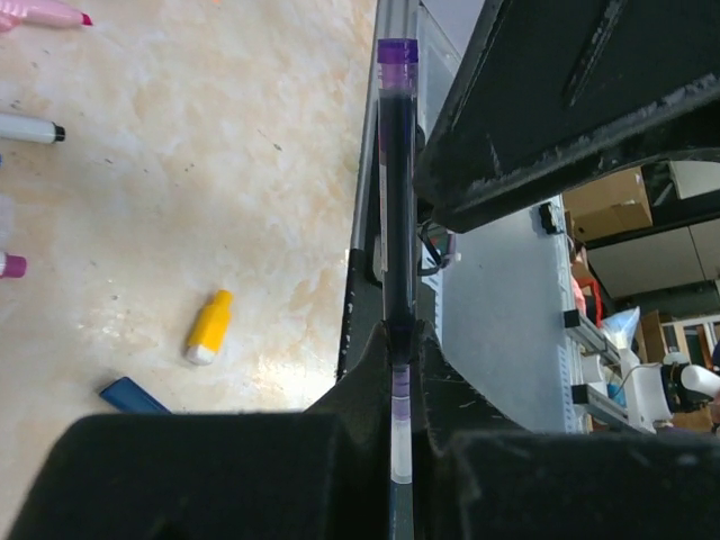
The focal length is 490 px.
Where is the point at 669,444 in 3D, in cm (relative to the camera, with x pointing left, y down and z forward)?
(-2.1, 1.2, 3.1)

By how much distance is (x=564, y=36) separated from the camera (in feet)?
0.320

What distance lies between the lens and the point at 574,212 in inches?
142.98

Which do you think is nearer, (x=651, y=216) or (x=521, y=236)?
(x=521, y=236)

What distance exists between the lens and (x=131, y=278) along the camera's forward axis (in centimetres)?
24.8

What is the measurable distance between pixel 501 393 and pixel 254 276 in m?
0.343

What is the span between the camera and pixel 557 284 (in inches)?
31.23

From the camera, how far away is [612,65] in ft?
0.311

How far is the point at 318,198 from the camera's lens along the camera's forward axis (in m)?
0.374

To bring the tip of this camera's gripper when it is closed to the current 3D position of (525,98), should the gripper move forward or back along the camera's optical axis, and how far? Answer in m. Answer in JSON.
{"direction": "back", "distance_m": 0.048}

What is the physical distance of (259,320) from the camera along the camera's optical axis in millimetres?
303

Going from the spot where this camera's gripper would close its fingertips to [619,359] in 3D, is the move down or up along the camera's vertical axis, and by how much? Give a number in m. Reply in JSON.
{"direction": "down", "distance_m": 0.163}

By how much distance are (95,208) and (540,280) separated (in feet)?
2.069

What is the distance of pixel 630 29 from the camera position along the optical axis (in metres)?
0.093

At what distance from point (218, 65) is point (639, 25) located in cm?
28.7

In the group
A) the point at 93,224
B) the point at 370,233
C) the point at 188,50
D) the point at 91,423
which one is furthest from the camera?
the point at 370,233

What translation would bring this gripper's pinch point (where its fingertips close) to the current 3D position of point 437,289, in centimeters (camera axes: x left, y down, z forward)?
(-6.2, 0.0, 32.2)

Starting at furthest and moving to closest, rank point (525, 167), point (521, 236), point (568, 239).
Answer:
point (568, 239)
point (521, 236)
point (525, 167)

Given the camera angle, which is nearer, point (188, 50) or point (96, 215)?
point (96, 215)

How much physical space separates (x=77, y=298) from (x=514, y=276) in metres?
0.534

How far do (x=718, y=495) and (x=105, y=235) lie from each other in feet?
0.852

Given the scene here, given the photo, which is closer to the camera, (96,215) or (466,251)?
(96,215)

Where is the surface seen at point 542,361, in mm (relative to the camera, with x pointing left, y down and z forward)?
(-257, 129, 659)

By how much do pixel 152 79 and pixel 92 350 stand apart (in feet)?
0.503

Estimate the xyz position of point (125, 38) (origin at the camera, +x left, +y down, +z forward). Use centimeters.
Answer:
(12.7, -12.6, 27.6)

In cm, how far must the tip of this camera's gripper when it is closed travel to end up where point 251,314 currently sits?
17.0

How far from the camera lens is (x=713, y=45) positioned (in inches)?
3.47
